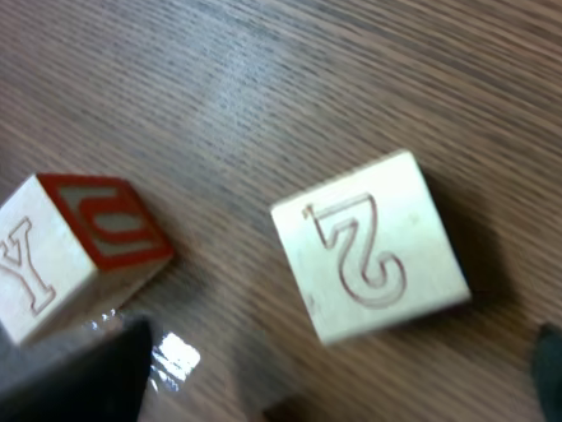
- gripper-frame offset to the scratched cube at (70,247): Left by 6 centimetres; up by 2 centimetres; forward by 1 centimetre.
